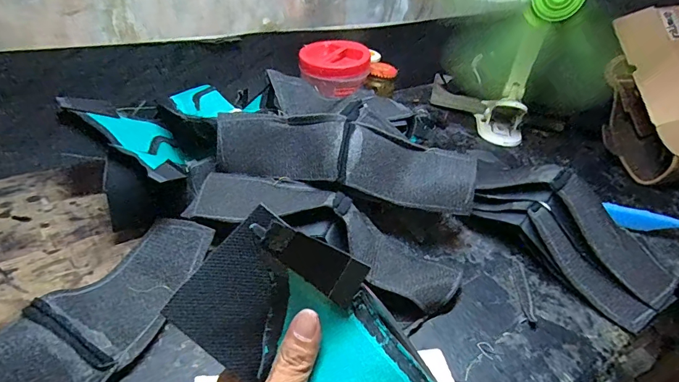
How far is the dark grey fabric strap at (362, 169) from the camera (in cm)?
49.3
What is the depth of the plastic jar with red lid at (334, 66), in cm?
69.5
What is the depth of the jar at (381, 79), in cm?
74.0
